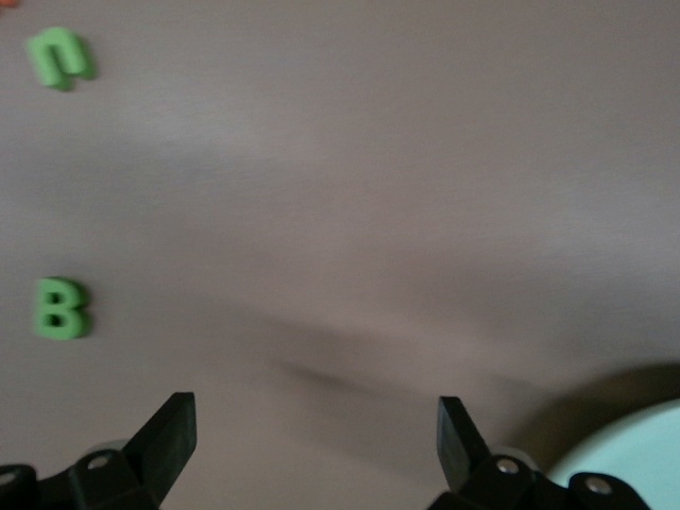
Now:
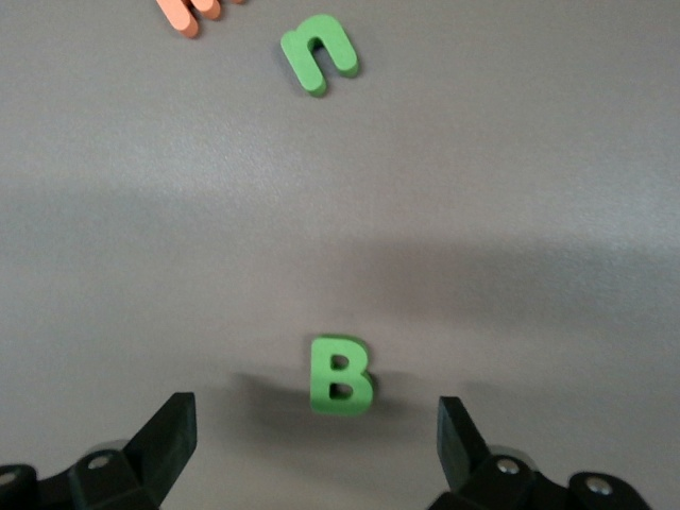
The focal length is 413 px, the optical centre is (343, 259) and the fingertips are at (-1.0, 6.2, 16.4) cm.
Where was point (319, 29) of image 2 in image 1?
[57, 39]
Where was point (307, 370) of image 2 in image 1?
[29, 300]
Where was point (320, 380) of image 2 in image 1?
[40, 310]
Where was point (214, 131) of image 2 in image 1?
out of view
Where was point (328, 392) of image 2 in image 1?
[47, 320]
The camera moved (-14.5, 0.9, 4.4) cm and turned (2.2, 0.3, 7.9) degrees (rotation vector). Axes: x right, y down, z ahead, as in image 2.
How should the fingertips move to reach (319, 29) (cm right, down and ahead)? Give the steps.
Match in image 1: (57, 39)
Lens distortion: small
With the camera's turn undone = (57, 39) rotated by (-2.2, -0.3, -7.9) degrees = (33, 99)
Shift in x = 33 − 319 = -286 px
Pixels from centre = 33 − 343 = -310 px
Depth = (focal length × move right − pixels from centre × move ahead) / shift = (413 × (-14.5) − (-310) × 4.4) / (-286) = (-5988.5 − (-1364)) / (-286) = -4624.5 / (-286) = 16.2 cm
Right of the camera = (x − centre x) × depth / focal length = (319 − 343) × 16.2 / 413 = -0.9 cm
Down from the camera = (y − centre y) × depth / focal length = (29 − 259) × 16.2 / 413 = -9.0 cm
From the fingertips = (right, down, depth) − fingertips = (-0.9, -9.0, 16.2) − (-1.0, 6.2, 16.4) = (0.1, -15.2, -0.2) cm
Between the fingers? no
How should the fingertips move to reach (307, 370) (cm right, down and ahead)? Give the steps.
Match in image 1: (29, 300)
Lens distortion: small
With the camera's turn undone = (29, 300) rotated by (-2.2, -0.3, -7.9) degrees = (33, 360)
Shift in x = 33 − 307 = -274 px
Pixels from centre = 33 − 343 = -310 px
Depth = (focal length × move right − pixels from centre × move ahead) / shift = (413 × (-14.5) − (-310) × 4.4) / (-274) = (-5988.5 − (-1364)) / (-274) = -4624.5 / (-274) = 16.9 cm
Right of the camera = (x − centre x) × depth / focal length = (307 − 343) × 16.9 / 413 = -1.5 cm
Down from the camera = (y − centre y) × depth / focal length = (370 − 259) × 16.9 / 413 = 4.5 cm
From the fingertips = (right, down, depth) − fingertips = (-1.5, 4.5, 16.9) − (-1.0, 6.2, 16.4) = (-0.5, -1.7, 0.5) cm
Between the fingers? maybe
